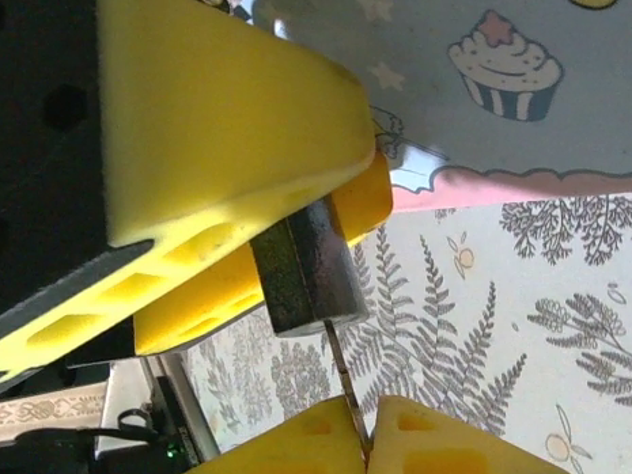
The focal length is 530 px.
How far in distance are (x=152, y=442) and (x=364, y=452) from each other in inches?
17.48

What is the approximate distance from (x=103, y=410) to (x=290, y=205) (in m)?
0.768

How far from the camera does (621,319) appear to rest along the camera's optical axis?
0.151 meters

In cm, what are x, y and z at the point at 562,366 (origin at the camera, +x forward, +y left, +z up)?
(16.8, -8.0, -4.2)

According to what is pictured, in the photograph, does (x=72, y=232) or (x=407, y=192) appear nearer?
(x=72, y=232)

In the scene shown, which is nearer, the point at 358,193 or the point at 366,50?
the point at 366,50

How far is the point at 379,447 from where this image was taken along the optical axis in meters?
0.072

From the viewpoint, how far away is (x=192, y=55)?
0.229 ft

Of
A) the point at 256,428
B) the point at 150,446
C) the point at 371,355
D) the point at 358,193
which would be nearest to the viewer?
the point at 358,193

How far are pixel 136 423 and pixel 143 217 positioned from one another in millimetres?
572

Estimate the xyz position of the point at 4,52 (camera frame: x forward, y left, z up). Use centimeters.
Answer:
(7.0, 4.0, 2.4)

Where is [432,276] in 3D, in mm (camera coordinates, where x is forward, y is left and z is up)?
(221, -49, -17)

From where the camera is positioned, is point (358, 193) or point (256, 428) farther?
point (256, 428)

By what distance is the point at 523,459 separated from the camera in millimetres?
67

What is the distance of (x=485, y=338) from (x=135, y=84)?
165 mm

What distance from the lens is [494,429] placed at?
0.190 meters

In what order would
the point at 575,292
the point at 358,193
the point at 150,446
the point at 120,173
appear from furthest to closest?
the point at 150,446, the point at 575,292, the point at 358,193, the point at 120,173

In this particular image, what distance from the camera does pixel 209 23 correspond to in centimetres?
7.2

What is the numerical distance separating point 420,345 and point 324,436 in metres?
0.156

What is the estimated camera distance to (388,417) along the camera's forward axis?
0.082 m

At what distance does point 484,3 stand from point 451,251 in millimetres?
154

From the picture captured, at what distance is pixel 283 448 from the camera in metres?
0.074

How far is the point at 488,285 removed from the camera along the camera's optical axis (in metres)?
0.196
